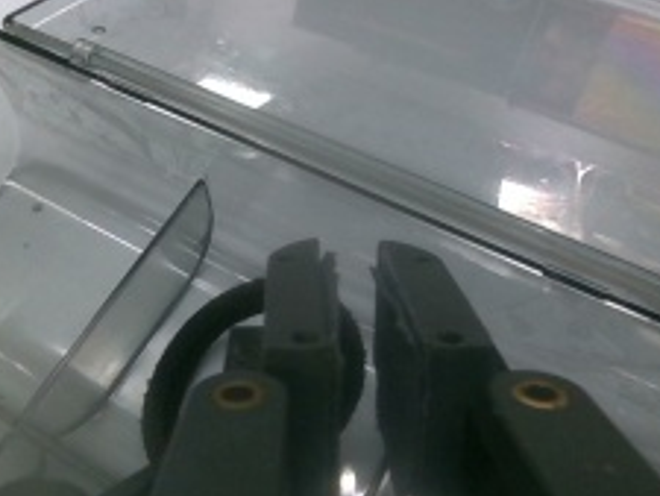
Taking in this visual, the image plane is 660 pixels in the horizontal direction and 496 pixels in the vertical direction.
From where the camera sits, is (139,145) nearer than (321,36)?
Yes

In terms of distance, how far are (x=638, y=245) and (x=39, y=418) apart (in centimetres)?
14.1

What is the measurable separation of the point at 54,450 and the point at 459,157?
11.9cm

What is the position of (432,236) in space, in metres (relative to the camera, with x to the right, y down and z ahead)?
(0.018, -0.002, 0.116)

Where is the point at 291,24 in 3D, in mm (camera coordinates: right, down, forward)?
(-12, -68, 194)

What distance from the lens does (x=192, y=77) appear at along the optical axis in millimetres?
182

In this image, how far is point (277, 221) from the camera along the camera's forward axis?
138 mm

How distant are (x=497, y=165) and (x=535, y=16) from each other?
0.195ft

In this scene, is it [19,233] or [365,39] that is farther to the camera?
[365,39]

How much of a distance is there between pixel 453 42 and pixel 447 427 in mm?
150

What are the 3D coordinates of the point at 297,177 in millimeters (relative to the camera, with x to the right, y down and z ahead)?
(-6, -14, 123)

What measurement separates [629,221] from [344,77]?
0.276ft

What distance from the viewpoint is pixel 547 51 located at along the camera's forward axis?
19.0 cm

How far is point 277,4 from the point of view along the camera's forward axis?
198 mm

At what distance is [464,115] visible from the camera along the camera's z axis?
0.177m

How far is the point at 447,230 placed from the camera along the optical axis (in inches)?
4.42

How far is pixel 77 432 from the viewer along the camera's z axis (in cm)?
12.9

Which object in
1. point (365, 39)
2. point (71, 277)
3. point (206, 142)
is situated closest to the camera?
point (206, 142)

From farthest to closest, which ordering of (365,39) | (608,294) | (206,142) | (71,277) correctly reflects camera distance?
(365,39) > (71,277) > (206,142) > (608,294)

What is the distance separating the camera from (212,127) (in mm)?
125

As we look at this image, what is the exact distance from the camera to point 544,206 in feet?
0.531

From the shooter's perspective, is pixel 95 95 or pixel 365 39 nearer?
pixel 95 95

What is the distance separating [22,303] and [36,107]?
0.047 metres
